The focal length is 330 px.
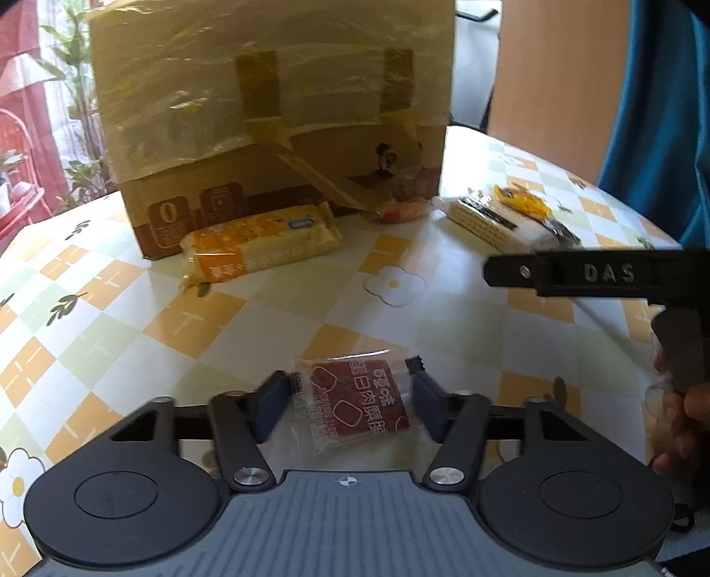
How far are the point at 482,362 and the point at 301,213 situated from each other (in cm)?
16.2

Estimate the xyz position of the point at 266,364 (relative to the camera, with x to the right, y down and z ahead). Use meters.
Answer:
(-0.045, 0.035, 0.175)

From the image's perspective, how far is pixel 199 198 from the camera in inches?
8.90

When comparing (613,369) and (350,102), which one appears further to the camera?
(350,102)

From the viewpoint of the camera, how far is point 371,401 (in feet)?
0.452

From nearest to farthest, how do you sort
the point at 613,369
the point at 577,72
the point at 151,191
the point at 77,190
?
the point at 613,369 < the point at 151,191 < the point at 577,72 < the point at 77,190

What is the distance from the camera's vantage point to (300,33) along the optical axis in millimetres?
170

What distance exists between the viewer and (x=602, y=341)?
0.594 ft

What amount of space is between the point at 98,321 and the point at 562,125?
695 millimetres

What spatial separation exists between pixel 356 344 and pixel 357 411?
0.055m

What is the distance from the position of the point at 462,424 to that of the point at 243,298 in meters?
0.170

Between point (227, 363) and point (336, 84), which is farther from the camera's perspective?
point (336, 84)

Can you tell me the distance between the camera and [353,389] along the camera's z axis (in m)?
0.140

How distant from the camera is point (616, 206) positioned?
353 mm

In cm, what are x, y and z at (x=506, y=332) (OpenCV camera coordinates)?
(9.9, 2.0, 19.1)

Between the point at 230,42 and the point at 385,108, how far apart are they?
130 millimetres

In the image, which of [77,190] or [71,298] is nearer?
[71,298]

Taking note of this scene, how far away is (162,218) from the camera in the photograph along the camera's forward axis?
0.730ft

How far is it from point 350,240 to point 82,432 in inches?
9.25

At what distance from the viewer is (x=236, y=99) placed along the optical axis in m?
0.186

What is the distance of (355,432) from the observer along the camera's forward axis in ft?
0.437

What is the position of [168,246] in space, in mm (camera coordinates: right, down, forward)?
(-147, -43, 239)

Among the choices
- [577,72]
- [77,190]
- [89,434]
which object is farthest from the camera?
[77,190]
